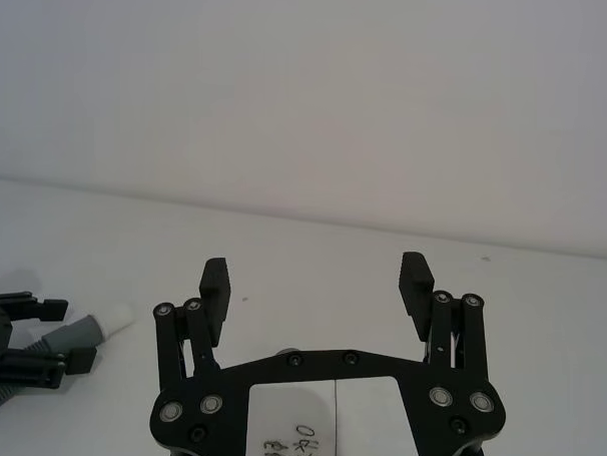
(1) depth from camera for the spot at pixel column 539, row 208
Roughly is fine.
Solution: 17 in.
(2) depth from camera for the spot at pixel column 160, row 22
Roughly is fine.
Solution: 16 in.
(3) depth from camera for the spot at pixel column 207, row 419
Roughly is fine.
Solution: 4 in.
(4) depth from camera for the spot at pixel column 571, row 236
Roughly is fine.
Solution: 18 in.
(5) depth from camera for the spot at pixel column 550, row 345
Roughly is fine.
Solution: 13 in.
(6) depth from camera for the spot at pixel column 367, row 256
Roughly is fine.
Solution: 17 in.
